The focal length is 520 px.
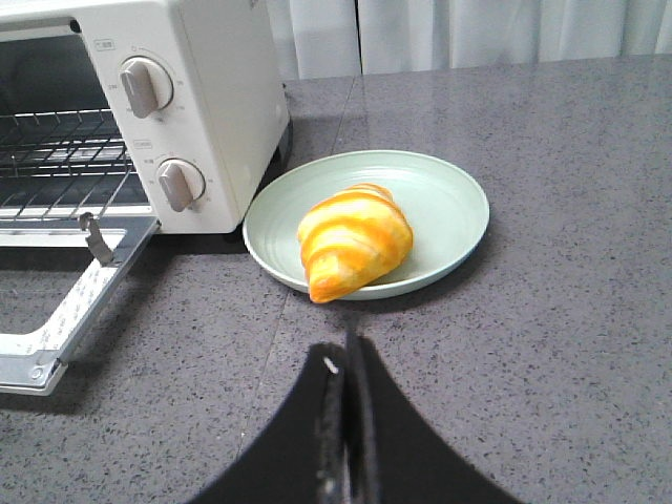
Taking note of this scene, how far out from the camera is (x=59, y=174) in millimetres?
532

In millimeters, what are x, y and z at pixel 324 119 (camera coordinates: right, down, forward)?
(-10, -147, 631)

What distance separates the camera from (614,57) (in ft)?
2.199

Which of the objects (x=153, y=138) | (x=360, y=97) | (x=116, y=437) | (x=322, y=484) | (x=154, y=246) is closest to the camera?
(x=322, y=484)

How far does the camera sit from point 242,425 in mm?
302

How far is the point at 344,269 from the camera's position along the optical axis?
326mm

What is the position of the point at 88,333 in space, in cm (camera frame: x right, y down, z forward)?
(-17.8, 6.8, 38.0)

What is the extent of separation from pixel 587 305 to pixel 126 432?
11.85 inches

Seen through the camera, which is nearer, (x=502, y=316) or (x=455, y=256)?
(x=502, y=316)

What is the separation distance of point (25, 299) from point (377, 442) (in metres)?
0.431

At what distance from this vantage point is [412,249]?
403 mm

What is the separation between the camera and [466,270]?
0.385 meters

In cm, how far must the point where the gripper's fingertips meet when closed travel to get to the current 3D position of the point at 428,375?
21.2

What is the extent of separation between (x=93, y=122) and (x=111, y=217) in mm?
213

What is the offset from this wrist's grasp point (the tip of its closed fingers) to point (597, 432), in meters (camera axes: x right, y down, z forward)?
(0.136, 0.069, 0.157)

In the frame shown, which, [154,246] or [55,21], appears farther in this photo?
[154,246]

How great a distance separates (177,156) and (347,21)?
41.4 cm

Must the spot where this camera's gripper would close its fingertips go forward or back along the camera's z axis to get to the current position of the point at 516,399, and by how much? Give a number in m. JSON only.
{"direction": "forward", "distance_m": 0.178}

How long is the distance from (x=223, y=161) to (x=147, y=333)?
136mm

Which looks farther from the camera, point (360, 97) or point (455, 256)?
point (360, 97)

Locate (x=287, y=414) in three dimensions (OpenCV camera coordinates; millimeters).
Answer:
(-7, 28, 83)

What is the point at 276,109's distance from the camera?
0.516 m

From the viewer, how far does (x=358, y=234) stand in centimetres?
33.9

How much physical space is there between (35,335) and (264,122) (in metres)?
0.254

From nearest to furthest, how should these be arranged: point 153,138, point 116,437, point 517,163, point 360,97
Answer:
point 116,437 → point 153,138 → point 517,163 → point 360,97

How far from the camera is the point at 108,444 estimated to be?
0.995 ft

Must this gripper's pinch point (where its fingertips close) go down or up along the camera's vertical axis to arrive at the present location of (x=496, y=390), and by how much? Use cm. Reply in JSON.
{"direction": "down", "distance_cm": 5.5}
